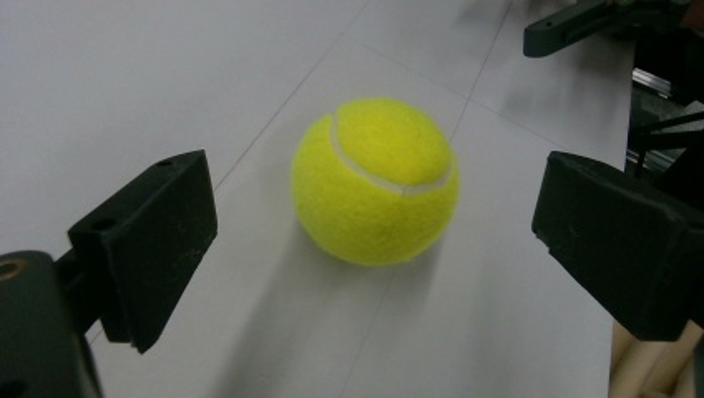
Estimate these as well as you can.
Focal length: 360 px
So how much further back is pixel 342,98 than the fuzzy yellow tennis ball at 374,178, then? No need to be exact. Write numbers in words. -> Four inches.
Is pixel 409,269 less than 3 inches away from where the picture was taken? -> No.
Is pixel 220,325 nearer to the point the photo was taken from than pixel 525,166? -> Yes.
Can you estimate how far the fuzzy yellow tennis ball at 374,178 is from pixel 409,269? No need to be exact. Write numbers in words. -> Three inches.
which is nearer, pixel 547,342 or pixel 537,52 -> Pixel 547,342.
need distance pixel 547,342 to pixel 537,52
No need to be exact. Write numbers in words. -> Six inches.
